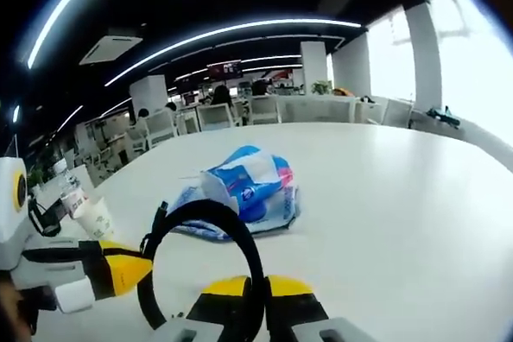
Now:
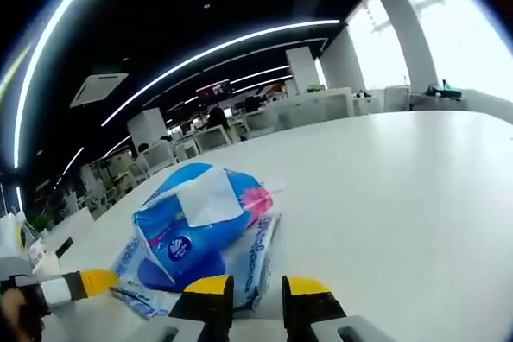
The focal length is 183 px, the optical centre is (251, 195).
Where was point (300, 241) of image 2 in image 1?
[305, 200]
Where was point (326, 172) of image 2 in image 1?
[322, 164]
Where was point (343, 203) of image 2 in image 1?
[331, 185]
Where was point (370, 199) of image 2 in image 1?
[349, 186]
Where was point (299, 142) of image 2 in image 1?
[303, 137]
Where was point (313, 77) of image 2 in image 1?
[323, 72]
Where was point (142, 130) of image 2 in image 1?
[143, 95]
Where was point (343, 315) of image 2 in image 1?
on the gripper
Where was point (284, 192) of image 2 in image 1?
[293, 172]
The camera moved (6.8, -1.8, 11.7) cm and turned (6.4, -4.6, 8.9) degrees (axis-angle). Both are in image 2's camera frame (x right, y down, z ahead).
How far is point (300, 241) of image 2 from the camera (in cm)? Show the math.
In image 1: (305, 200)
Lens distortion: small
With the camera's turn undone = (305, 200) rotated by (-6.4, 4.6, -8.9) degrees = (324, 211)
Disparity in y = 211 - 241 = -30 px
Pixels from centre = 211 - 195 = 16 px
Depth = (focal length * move down - pixels from centre * move ahead) / disparity = (183 * (-1.8) - 16 * 11.7) / (-30) = (-329.4 - 187.2) / (-30) = -516.6 / (-30) = 17.2 cm
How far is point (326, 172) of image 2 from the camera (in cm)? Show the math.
In image 1: (322, 164)
Lens distortion: small
With the camera's turn undone = (322, 164) rotated by (-6.4, 4.6, -8.9) degrees = (334, 172)
Disparity in x = 334 - 326 = 8 px, too small to triangulate
Depth by eye ≈ 27.9 cm
